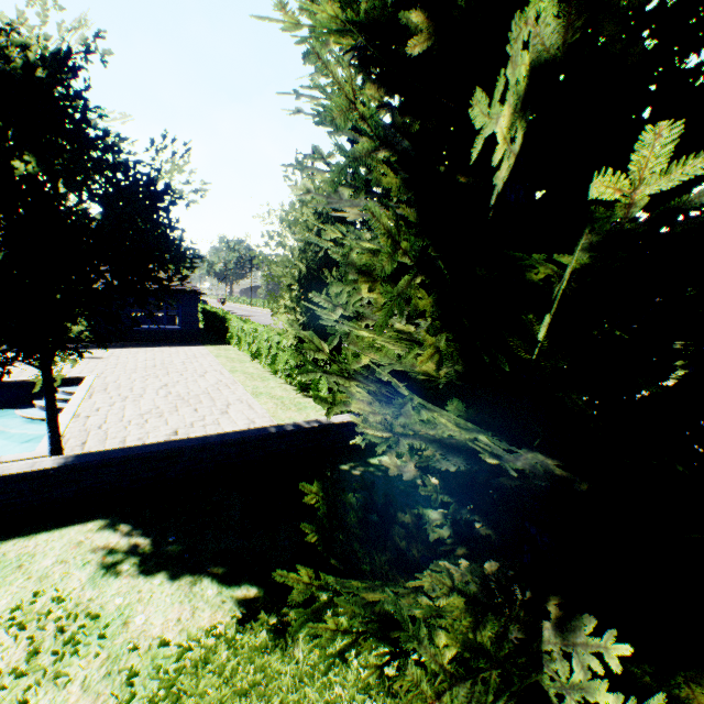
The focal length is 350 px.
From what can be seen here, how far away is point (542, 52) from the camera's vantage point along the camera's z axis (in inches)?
63.5

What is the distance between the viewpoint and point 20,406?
42.0ft

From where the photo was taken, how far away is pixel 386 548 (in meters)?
3.59

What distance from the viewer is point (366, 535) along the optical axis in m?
3.71

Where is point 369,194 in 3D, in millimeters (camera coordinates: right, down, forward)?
(158, -1465, 3268)

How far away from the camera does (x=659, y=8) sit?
1.80m

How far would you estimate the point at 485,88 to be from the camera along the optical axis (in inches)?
99.2

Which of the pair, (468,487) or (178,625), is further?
(178,625)

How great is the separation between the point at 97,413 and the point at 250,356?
32.2 ft

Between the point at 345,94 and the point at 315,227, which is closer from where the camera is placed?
the point at 345,94

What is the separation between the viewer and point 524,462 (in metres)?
1.95

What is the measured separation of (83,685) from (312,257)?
23.3ft

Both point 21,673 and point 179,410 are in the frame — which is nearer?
point 21,673

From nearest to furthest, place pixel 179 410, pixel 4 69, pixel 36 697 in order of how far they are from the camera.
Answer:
1. pixel 36 697
2. pixel 4 69
3. pixel 179 410

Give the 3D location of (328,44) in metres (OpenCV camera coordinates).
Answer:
(-0.21, -2.72, 3.11)

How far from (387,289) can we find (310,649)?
376cm

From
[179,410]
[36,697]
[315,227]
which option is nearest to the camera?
[36,697]

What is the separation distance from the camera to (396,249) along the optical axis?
1852 millimetres

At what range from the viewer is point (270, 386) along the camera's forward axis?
1352cm

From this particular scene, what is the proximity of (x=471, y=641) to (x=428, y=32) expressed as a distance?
3416 mm

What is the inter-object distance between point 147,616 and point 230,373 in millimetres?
12119

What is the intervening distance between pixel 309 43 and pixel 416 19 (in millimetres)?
858

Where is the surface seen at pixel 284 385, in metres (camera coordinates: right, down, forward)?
(-2.65, 1.31, 13.77)
